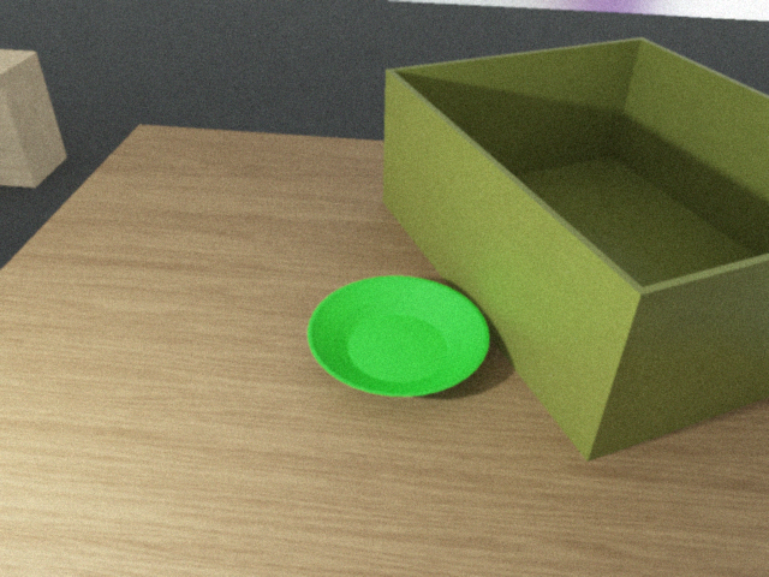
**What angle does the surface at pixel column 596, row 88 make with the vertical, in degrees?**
0°

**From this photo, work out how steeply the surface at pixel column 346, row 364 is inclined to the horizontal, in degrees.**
30°

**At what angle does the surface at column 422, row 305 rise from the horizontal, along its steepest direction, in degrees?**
31°

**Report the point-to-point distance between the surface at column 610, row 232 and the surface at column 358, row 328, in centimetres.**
30.6cm

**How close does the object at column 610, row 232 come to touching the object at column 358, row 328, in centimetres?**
0.6cm

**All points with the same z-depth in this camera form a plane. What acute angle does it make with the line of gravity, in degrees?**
38°

